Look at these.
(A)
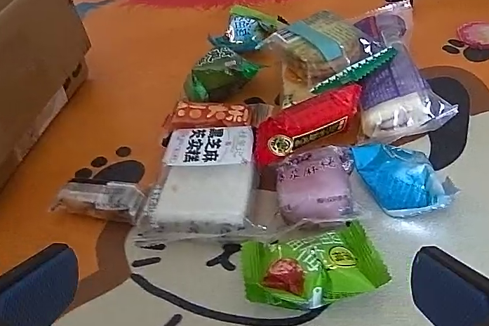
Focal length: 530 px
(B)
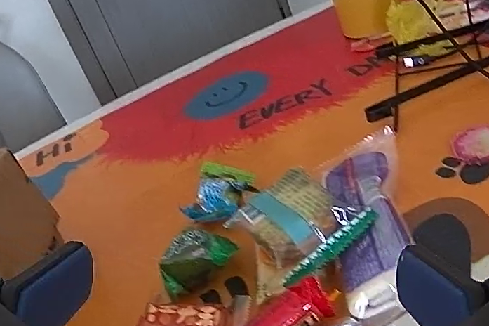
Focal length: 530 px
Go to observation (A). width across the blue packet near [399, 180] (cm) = 3
